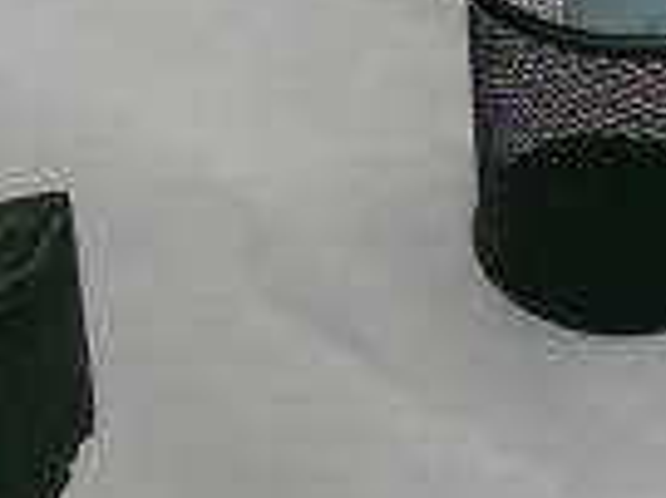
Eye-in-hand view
(1) Compared with the spot at pixel (x=638, y=184), is the spot at pixel (x=535, y=337) closer to the camera?
Solution: No
(2) Please tell me the depth of the spot at pixel (x=402, y=461) as seen from the camera. Tell me briefly.
Solution: 26.8cm from the camera.
(3) What's the distance from my viewpoint to the spot at pixel (x=431, y=426)? Tell me briefly.
Solution: I'd say 27.4cm.
(4) which one closer to camera, the spot at pixel (x=609, y=234) or the spot at pixel (x=372, y=224)? Tell me briefly.
Solution: The nearer one is the spot at pixel (x=609, y=234).
(5) Tell me how far into the scene the spot at pixel (x=471, y=461) sits, measured from the camera. Tell me briefly.
Solution: Approximately 26.5cm.
